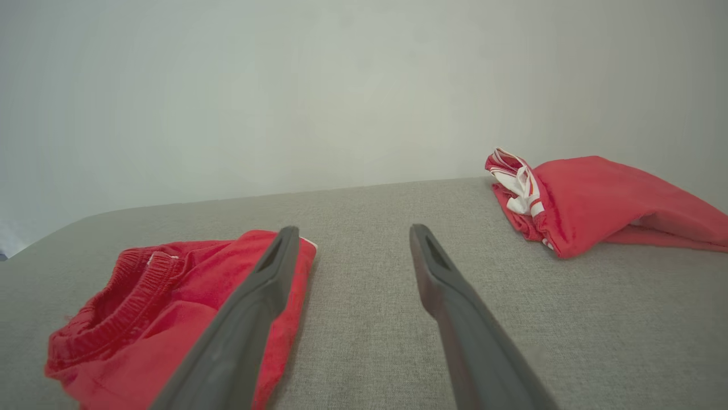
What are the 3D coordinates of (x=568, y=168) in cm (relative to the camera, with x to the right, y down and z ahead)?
(24.5, -7.1, 33.1)

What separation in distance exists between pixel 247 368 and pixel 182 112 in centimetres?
70.2

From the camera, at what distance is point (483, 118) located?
541 mm

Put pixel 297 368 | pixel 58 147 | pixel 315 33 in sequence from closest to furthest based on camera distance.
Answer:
1. pixel 297 368
2. pixel 315 33
3. pixel 58 147

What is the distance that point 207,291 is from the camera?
8.61 inches

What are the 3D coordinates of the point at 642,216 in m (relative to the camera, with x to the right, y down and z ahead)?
(0.232, -0.009, 0.224)

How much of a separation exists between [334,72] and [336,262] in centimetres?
41.6

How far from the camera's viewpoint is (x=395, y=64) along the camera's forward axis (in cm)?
51.3

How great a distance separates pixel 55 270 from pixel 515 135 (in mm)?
765

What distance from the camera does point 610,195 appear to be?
258 mm

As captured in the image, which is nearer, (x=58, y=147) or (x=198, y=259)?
(x=198, y=259)

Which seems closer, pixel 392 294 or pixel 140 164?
pixel 392 294

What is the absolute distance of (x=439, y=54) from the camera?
498 millimetres

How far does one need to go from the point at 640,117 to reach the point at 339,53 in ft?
1.909

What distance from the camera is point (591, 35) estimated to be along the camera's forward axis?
0.458 metres

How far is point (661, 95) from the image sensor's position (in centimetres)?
48.5

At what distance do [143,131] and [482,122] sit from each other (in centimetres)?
74.2

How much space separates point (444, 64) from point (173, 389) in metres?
0.588

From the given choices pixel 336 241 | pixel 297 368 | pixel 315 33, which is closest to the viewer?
pixel 297 368

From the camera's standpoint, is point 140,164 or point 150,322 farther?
point 140,164

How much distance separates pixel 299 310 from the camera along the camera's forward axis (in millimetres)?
220

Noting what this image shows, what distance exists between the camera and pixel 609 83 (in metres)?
0.489

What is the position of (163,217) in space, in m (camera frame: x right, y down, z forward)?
(-0.325, -0.015, 0.443)
